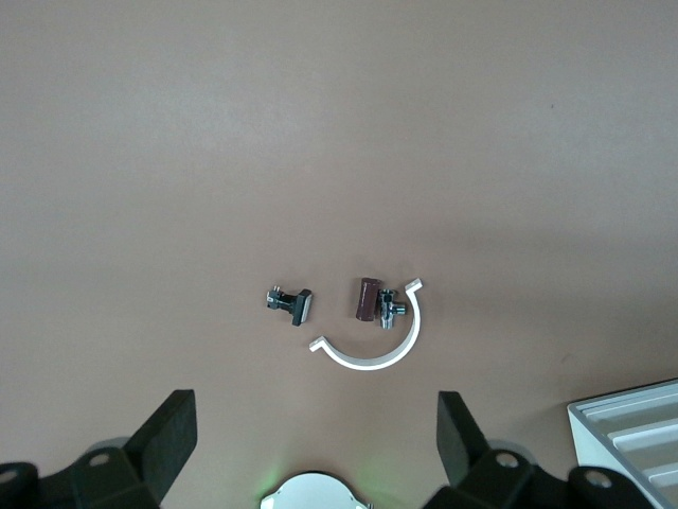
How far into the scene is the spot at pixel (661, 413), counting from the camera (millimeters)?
640mm
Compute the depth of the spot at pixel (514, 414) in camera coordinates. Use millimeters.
674mm
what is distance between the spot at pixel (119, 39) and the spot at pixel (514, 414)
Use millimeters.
824mm
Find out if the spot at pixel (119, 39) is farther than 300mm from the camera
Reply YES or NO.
YES
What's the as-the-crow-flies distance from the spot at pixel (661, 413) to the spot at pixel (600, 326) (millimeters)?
168mm
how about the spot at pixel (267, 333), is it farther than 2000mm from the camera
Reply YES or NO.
NO
